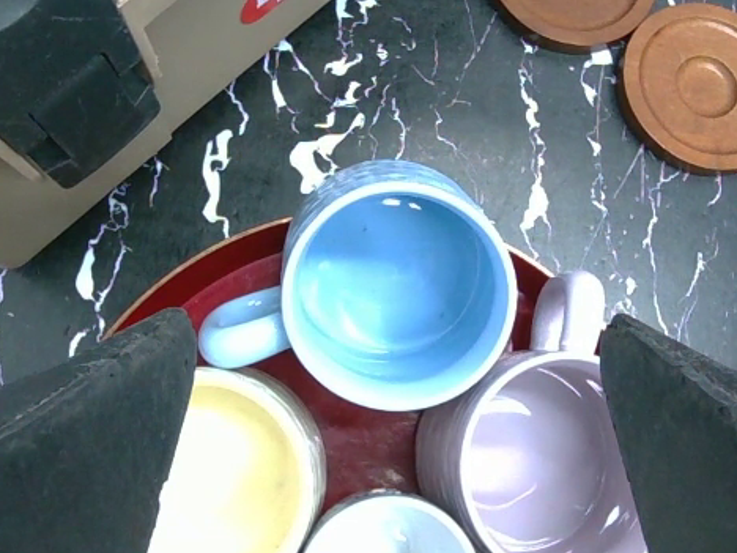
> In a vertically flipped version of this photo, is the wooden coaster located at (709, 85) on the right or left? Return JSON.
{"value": "right"}
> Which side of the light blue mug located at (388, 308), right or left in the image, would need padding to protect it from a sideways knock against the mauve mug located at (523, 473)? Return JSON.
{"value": "right"}
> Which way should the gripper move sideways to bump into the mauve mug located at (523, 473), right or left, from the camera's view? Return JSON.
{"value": "right"}
